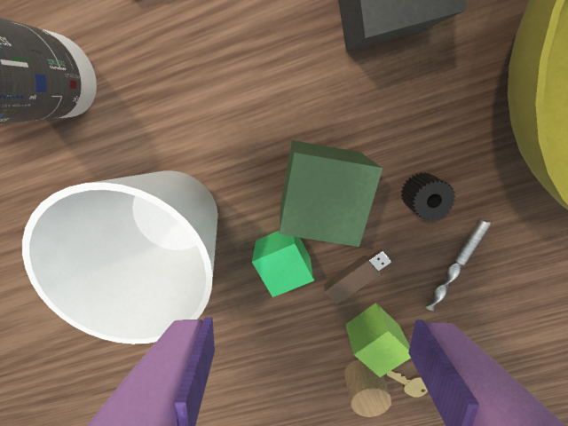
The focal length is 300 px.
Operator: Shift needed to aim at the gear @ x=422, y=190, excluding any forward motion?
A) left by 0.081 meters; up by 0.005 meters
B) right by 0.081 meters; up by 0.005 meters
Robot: B
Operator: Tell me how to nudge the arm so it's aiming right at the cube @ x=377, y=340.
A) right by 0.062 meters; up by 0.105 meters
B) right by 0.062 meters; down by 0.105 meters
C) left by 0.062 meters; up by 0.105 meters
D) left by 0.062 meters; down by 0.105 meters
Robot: B
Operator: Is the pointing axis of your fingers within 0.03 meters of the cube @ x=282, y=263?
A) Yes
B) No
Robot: B
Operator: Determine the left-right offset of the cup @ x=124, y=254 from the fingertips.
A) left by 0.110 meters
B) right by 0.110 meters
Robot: A
